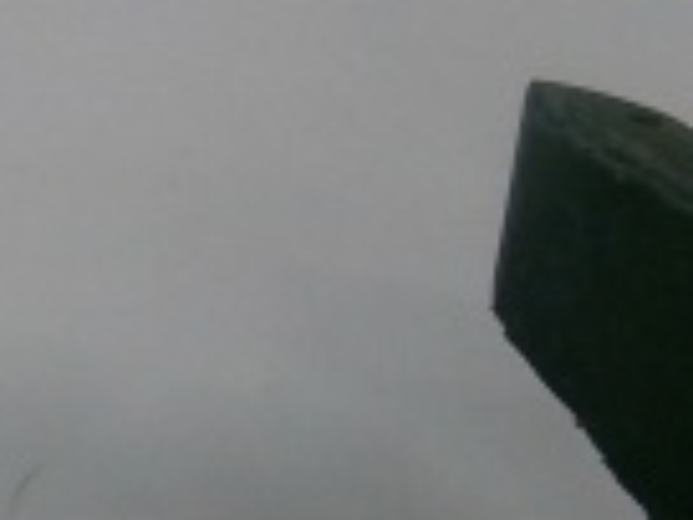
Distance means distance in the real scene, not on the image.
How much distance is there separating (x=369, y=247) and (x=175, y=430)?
0.041 m

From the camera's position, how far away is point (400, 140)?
18.5cm

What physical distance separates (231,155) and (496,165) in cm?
4.1

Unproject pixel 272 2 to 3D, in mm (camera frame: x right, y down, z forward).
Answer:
(-14, -48, 206)

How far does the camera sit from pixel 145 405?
154 mm

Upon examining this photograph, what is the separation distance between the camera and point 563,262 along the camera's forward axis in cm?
9.9

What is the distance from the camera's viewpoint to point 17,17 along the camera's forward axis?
20.4 centimetres

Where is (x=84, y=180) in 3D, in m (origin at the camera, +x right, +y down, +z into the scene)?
(-0.043, -0.013, 0.179)

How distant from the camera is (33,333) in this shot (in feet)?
0.525

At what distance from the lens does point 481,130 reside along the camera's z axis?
186 mm

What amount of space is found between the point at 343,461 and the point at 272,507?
0.036ft

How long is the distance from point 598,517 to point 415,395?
0.025 m

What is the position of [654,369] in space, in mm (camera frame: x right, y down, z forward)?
(21, 8, 90)

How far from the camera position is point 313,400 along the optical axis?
0.155m

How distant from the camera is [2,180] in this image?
0.179 metres

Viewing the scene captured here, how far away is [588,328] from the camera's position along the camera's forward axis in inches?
3.82
